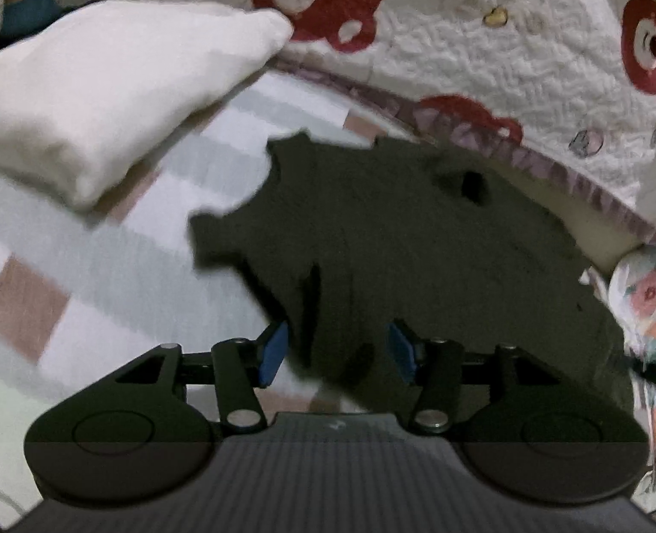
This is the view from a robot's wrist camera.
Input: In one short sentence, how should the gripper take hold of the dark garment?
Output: Pinch a single edge of the fabric gently, without catching the bedding beneath it.
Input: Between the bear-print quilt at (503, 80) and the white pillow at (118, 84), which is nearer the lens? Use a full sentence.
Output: In the depth comparison of the white pillow at (118, 84) and the bear-print quilt at (503, 80), the closer one is the white pillow.
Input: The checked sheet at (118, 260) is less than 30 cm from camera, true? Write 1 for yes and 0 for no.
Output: 1
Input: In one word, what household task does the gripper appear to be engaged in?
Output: Folding
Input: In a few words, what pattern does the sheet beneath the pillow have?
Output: Grey, white and brown checks
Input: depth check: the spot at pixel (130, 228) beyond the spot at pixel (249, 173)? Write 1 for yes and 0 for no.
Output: 0
